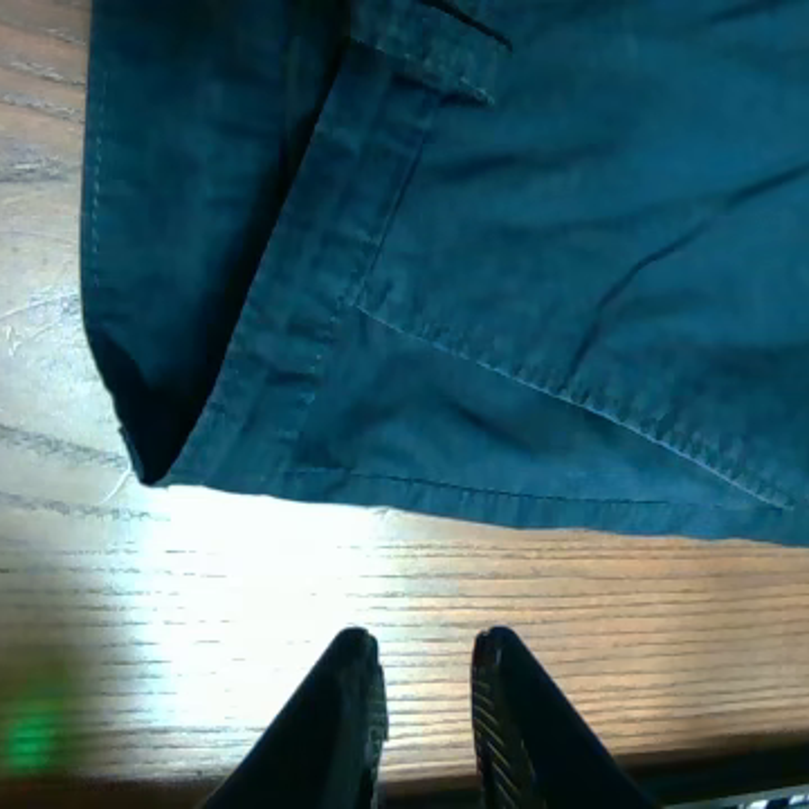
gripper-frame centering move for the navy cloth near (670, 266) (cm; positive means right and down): [6.4, -2.1]
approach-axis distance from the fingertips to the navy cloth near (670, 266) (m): 0.119
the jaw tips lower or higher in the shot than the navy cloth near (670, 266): lower
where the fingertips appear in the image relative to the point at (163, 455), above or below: below
